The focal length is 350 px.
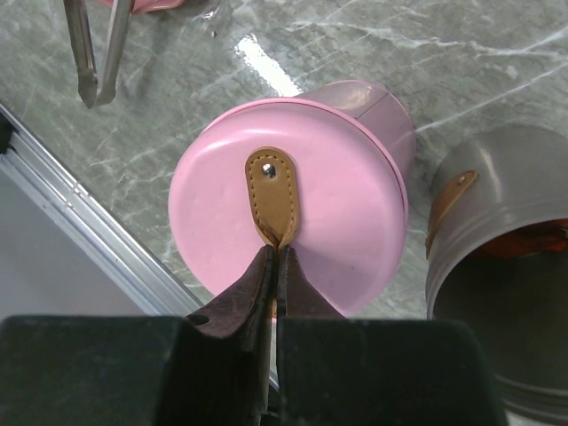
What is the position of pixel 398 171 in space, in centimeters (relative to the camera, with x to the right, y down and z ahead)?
(4.3, -1.5, 13.7)

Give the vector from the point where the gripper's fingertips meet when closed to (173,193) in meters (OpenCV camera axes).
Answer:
(-0.046, -0.026, 0.002)

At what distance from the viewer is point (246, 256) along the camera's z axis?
15.7 cm

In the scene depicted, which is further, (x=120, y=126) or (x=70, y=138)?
(x=70, y=138)

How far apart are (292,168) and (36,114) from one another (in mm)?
422

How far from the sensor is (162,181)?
38.0cm

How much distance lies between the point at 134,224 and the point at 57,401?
1.409 feet

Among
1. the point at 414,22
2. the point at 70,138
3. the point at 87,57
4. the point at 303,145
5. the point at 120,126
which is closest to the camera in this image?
the point at 303,145

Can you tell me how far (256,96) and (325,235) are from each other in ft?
0.656

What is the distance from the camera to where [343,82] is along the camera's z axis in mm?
273

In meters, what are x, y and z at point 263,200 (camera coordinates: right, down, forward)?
(-0.011, -0.004, 0.141)

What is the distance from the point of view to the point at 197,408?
41mm

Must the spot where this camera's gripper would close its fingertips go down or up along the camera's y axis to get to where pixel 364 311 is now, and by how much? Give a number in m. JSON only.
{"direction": "down", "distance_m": 0.083}

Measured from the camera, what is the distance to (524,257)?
26.1 cm

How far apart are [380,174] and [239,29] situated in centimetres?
22.0

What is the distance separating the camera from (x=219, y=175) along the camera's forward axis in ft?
0.467

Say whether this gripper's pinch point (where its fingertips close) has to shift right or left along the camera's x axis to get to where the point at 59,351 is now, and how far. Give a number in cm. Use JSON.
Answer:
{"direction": "left", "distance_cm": 1.6}

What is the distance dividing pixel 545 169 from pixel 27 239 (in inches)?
24.71

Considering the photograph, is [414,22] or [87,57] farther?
[87,57]

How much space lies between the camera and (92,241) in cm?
46.4

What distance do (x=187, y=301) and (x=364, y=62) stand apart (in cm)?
34.4

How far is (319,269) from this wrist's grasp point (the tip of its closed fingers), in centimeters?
1.9

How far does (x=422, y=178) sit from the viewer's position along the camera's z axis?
28.1 centimetres

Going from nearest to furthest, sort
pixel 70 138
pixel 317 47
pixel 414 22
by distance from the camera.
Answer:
pixel 414 22 → pixel 317 47 → pixel 70 138

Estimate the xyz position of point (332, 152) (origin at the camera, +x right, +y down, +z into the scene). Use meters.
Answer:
(0.015, -0.022, 0.130)

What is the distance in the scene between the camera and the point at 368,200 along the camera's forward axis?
0.133 m

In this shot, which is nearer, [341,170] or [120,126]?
[341,170]
